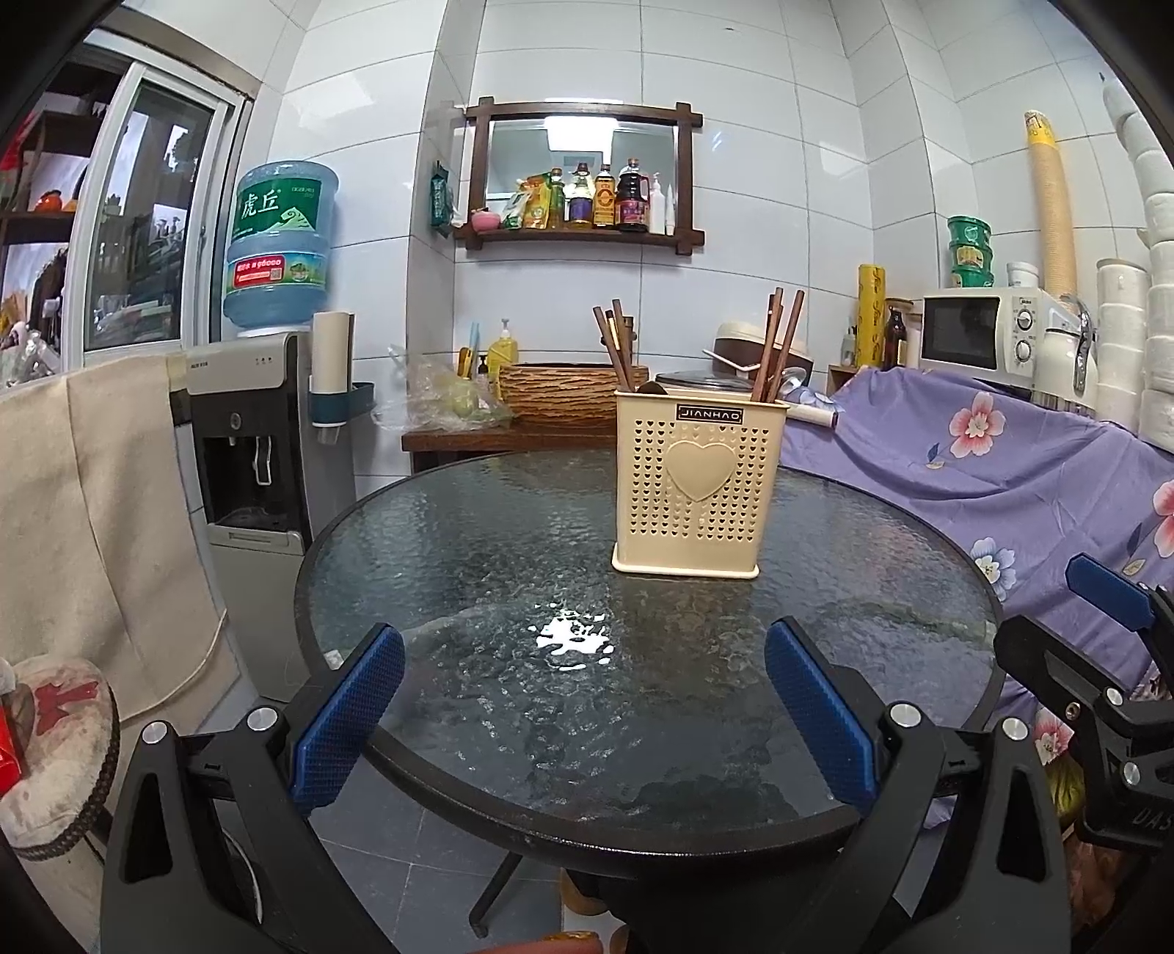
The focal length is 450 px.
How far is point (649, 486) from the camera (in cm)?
36.6
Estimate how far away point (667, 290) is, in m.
1.316
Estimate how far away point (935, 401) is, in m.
0.859
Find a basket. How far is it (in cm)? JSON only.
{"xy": [558, 393], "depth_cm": 99.5}
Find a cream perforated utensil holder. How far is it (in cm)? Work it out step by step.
Pixel: (694, 490)
Edge pixels: (617, 480), (772, 487)
Size in the image = √((772 - 617)² + (487 - 480)²) = 155 px
Actual size ≈ 13.0 cm
Depth = focal length · actual size / size in the image = 450 · 13.0 / 155 = 37.7 cm
